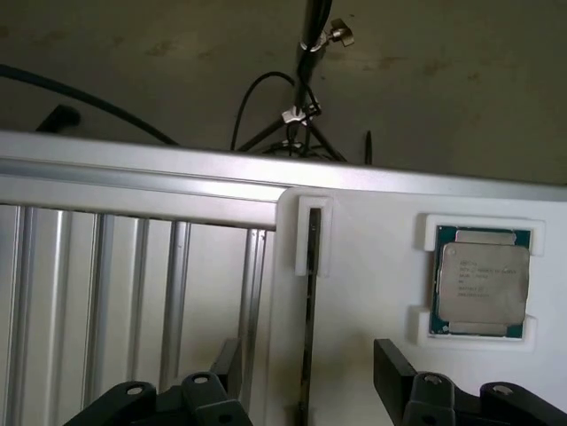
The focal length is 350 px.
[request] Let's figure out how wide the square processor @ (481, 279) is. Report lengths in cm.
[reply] 4.4 cm
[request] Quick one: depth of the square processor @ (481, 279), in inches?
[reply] 6.4 in
